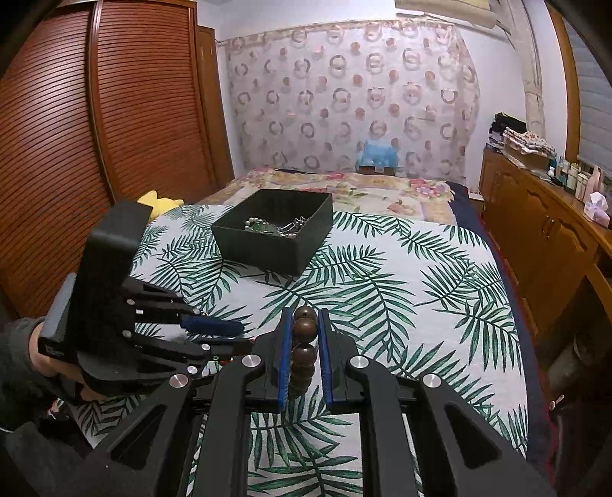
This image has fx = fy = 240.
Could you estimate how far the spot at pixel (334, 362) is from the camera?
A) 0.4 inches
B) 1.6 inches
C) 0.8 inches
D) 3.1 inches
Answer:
D
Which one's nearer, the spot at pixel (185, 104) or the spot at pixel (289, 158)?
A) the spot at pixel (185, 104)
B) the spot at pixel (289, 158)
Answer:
A
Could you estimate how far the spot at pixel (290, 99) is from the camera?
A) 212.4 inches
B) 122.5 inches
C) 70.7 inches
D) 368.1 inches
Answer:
C
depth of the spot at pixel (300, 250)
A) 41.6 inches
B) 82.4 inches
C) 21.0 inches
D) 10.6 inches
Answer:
D
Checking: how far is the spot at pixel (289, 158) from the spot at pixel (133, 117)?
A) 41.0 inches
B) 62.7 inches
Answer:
B
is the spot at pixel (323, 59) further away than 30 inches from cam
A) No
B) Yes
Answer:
B
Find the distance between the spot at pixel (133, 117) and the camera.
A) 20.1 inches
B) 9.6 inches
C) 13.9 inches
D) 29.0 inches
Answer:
D
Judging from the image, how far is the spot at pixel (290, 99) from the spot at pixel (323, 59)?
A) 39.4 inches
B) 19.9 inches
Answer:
B
